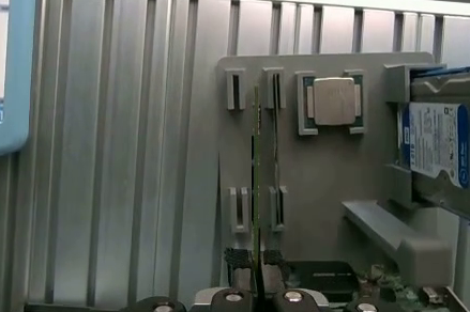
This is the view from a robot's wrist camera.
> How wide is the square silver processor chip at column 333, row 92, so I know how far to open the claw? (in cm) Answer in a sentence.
The square silver processor chip at column 333, row 92 measures 4.0cm across.
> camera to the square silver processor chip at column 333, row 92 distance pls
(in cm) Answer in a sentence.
By my estimate, the square silver processor chip at column 333, row 92 is 38.8cm from the camera.
